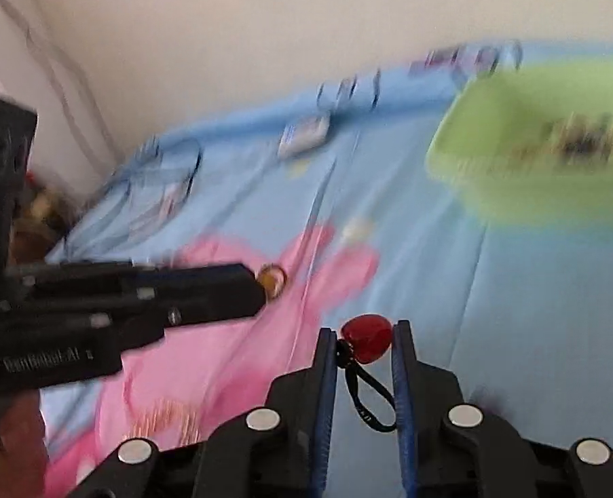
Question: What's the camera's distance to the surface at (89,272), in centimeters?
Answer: 18.3 cm

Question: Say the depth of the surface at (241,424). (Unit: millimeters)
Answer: 78 mm

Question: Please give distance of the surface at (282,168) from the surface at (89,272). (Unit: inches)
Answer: 11.2 in

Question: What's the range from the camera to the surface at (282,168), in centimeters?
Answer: 43.8 cm

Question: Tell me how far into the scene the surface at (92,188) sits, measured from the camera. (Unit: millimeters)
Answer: 804 mm

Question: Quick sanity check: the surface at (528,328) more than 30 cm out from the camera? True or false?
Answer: False

